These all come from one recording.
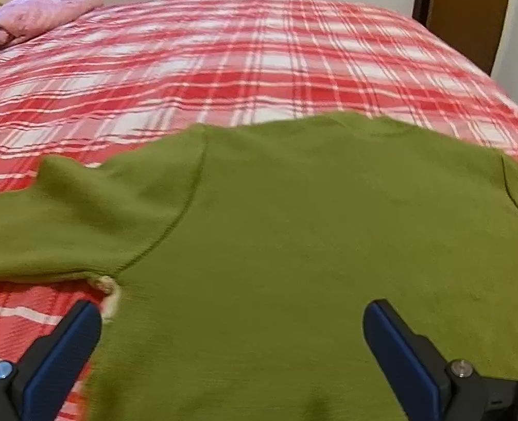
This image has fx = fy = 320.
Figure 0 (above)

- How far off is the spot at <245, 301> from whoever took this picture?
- about 17.8 cm
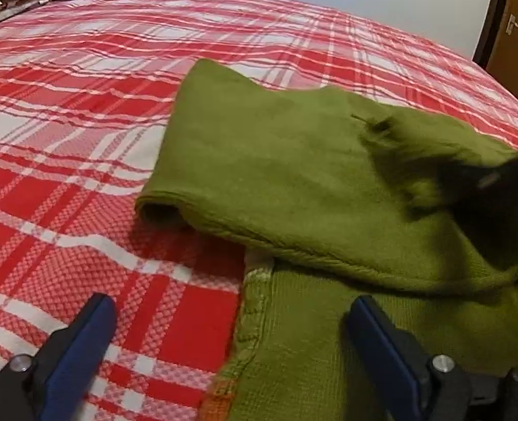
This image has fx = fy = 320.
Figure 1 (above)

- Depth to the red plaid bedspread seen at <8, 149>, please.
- about 16.2 cm
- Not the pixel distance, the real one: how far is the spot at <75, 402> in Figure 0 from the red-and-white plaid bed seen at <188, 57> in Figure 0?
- about 50.2 cm
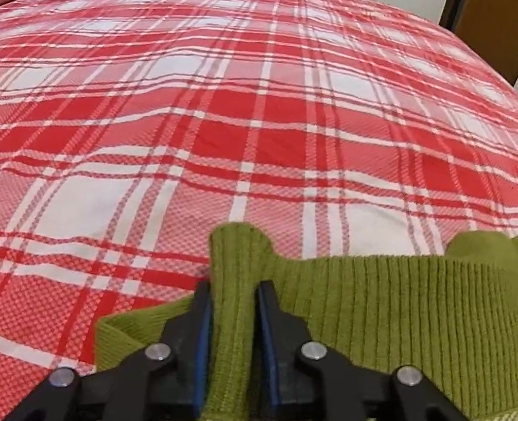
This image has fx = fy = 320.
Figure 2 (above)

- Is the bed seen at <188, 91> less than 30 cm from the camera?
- yes
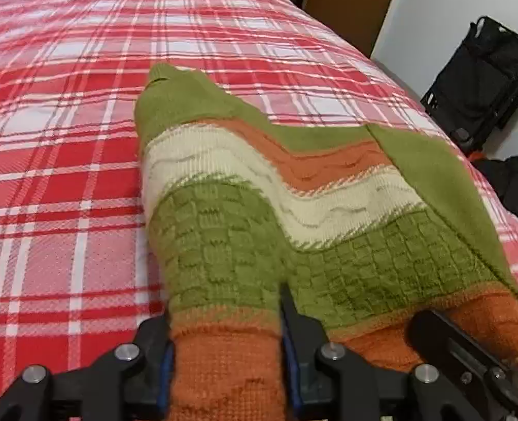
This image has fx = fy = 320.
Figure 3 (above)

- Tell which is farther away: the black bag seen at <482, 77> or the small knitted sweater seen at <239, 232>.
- the black bag
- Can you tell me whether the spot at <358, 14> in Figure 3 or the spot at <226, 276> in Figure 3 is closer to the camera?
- the spot at <226, 276> in Figure 3
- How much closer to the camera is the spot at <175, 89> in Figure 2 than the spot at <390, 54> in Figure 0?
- 32.1 cm
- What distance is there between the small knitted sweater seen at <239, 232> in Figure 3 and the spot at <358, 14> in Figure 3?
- about 256.0 cm
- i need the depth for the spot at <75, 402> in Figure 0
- about 12.9 cm
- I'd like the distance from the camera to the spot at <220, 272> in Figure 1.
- about 12.3 cm
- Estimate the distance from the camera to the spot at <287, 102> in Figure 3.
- about 33.6 cm
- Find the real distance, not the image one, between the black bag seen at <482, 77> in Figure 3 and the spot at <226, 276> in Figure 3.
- about 194.7 cm
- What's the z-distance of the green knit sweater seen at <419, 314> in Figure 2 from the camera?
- about 12.3 cm
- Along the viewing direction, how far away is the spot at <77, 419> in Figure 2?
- about 5.4 cm
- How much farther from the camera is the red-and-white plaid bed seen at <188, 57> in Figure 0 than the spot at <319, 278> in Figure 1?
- 35.5 cm
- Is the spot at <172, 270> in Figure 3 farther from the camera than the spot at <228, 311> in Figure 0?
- no
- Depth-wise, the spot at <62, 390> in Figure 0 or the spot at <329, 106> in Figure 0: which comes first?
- the spot at <62, 390> in Figure 0
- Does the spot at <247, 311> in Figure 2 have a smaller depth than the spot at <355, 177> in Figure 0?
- yes
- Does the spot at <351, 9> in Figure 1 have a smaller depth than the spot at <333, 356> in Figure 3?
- no
